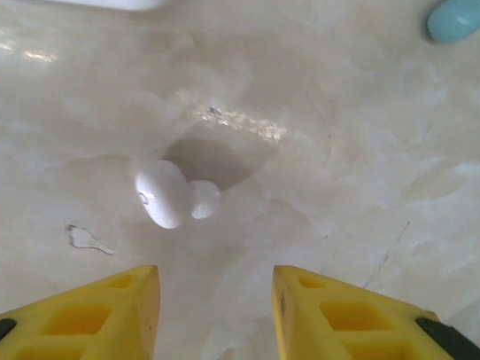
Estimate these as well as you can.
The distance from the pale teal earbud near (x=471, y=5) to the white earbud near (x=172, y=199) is 4.5 inches.
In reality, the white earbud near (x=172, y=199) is 0.7 inches wide.
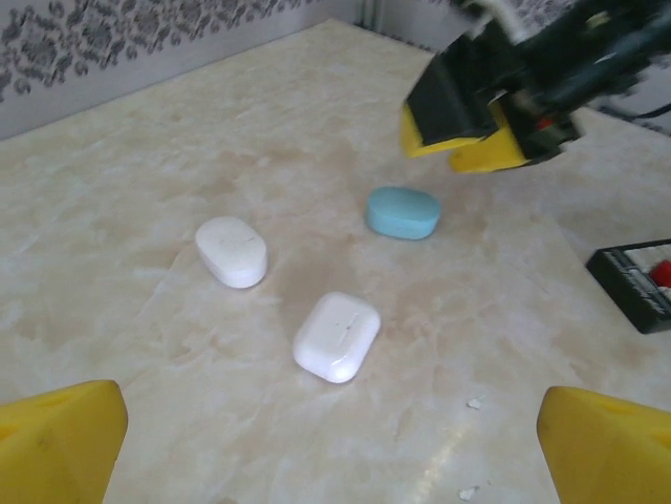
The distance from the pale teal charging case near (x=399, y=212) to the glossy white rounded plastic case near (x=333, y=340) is 4.9 inches.
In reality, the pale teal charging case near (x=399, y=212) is 2.2 inches wide.
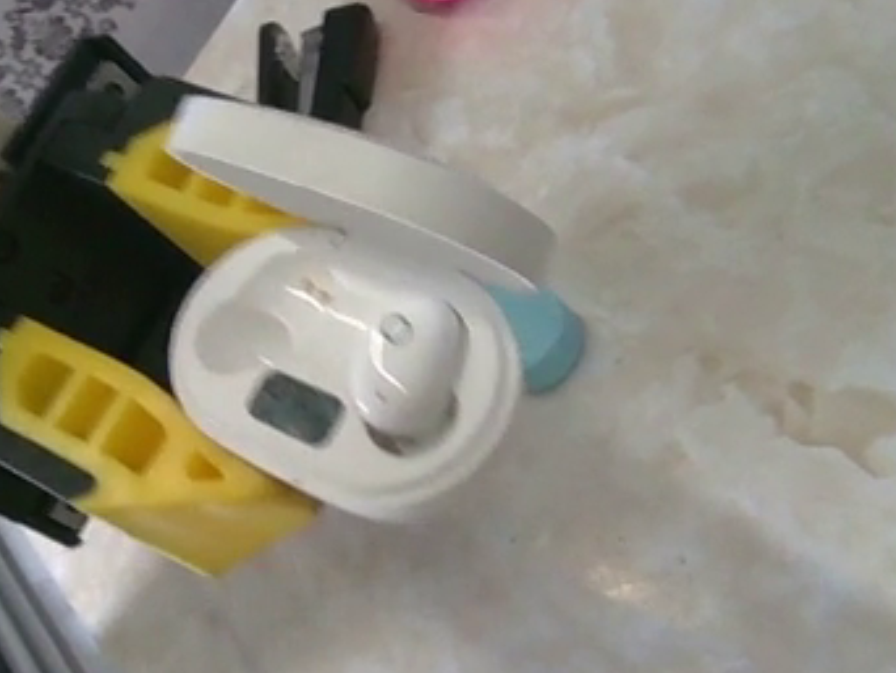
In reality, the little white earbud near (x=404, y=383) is 0.5 inches wide.
